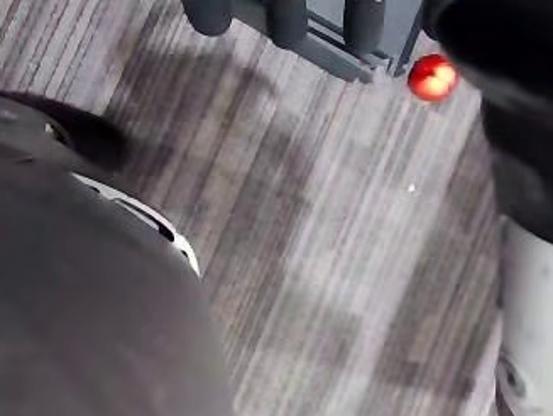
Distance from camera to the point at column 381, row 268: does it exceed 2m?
no
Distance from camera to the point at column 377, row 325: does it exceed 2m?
no
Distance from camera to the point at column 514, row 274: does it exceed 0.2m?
no
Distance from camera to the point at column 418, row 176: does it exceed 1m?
no
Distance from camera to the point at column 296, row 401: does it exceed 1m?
no
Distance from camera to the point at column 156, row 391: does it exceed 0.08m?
yes
